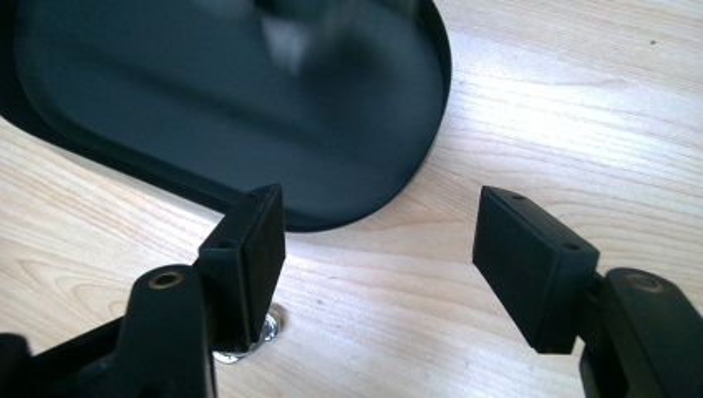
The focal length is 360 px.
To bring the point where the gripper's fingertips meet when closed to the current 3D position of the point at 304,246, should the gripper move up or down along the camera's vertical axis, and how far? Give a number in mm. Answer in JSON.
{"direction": "down", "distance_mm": 21}

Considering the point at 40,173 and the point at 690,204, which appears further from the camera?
the point at 40,173

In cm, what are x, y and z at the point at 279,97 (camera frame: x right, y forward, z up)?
(-4.3, 21.4, 6.1)

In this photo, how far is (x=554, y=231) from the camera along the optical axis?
0.08 m

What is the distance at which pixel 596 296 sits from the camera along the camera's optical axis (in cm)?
7.1

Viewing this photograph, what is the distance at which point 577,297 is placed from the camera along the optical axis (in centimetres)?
7.2

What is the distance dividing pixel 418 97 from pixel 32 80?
0.26m

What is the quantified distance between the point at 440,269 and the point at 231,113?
0.504 ft

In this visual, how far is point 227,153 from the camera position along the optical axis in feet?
0.72

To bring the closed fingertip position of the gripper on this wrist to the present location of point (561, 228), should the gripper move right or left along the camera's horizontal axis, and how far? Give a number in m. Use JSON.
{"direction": "right", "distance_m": 0.037}

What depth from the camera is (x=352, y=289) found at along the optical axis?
0.677 feet

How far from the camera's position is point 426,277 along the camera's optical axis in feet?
0.66

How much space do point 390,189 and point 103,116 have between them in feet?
0.64

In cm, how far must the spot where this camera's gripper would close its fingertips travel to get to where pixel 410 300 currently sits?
10.5

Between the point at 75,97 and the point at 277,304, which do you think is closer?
the point at 277,304

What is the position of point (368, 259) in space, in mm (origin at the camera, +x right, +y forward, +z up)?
(10, 205, -35)

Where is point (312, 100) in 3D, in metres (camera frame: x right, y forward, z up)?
(-0.022, 0.211, 0.058)

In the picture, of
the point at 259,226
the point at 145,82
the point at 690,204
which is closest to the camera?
the point at 259,226

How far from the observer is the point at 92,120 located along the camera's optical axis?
0.778 feet

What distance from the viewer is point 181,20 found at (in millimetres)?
226

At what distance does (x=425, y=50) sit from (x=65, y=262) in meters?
0.27

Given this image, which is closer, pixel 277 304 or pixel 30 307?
pixel 277 304

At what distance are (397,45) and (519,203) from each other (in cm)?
14.3

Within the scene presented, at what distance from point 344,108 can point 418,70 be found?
0.05 meters

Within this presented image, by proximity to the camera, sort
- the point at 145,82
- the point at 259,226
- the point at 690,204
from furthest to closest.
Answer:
the point at 145,82
the point at 690,204
the point at 259,226

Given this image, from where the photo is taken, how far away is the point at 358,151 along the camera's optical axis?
0.21m

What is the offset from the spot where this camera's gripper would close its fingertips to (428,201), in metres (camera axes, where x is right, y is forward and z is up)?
(0.034, 0.088, 0.005)
